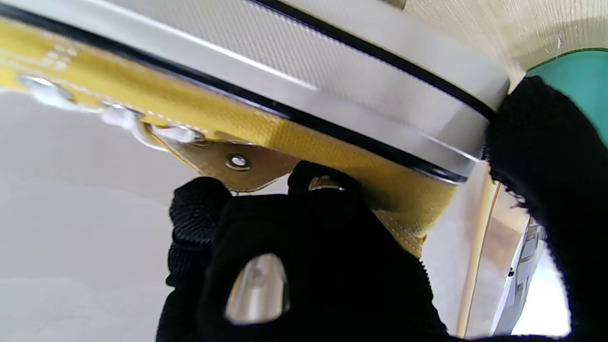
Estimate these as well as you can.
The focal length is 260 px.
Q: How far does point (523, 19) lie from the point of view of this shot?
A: 32.6 cm
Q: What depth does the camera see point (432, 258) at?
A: 71.2 cm
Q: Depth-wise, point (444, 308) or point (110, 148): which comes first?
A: point (110, 148)
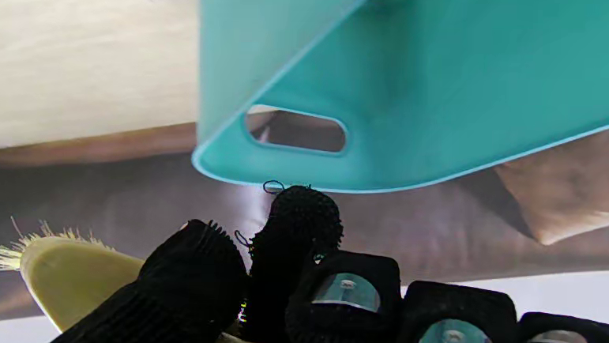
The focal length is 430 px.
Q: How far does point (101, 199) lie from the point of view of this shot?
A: 52.5 cm
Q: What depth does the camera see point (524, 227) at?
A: 38.9 cm
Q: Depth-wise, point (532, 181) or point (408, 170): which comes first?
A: point (408, 170)
